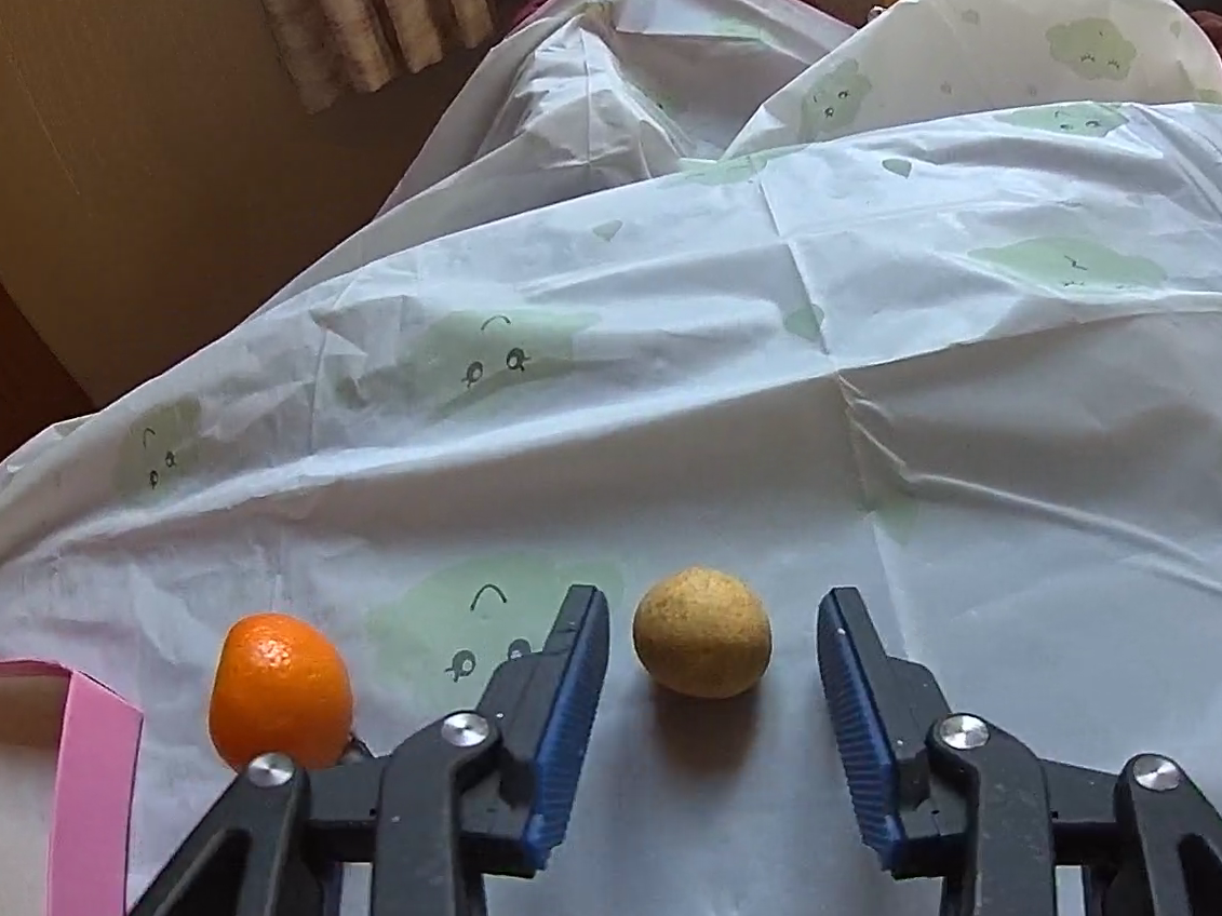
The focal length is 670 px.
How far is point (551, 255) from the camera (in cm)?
22.8
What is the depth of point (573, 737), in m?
0.088
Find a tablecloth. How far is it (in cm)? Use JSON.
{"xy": [1041, 455], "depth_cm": 13.9}
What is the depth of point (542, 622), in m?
0.144
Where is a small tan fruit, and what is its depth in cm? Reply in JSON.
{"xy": [702, 630], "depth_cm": 11.4}
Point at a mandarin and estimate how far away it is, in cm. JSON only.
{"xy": [281, 689], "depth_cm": 11.0}
